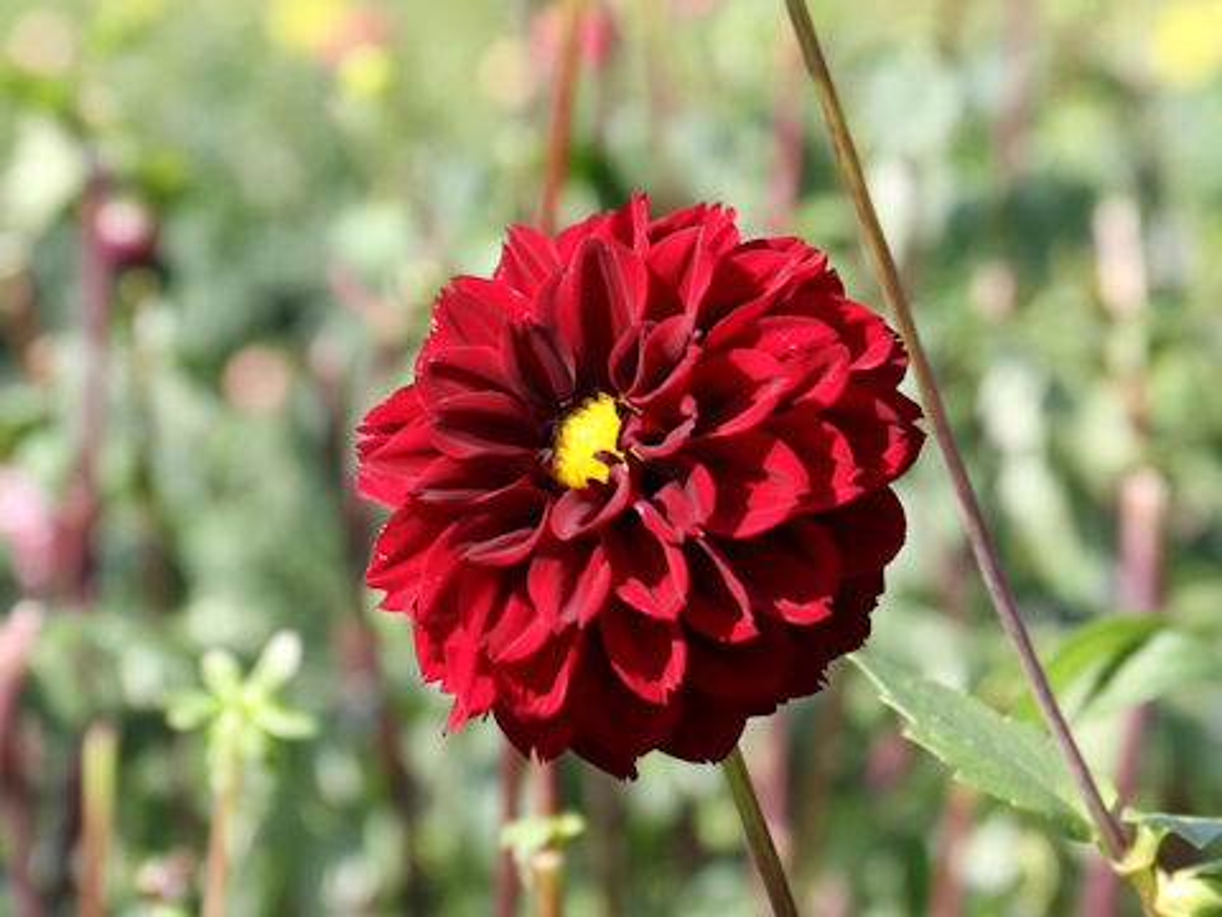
Let's figure out how wide the yellow flower center is. [m] Tell me briefly.
=> Roughly 0.012 meters.
What's the minimum gripper opening that fits around the red petal @ <596, 304>? [m] Answer in a sentence.
=> It measures about 0.015 meters.
How long is the yellow flower center physically? [m] Tell me briefly.
=> Roughly 0.017 meters at its longest.
Depth to the red petal @ <596, 304>, please. [m] Answer in a sentence.
=> It's roughly 0.421 meters from the lens.
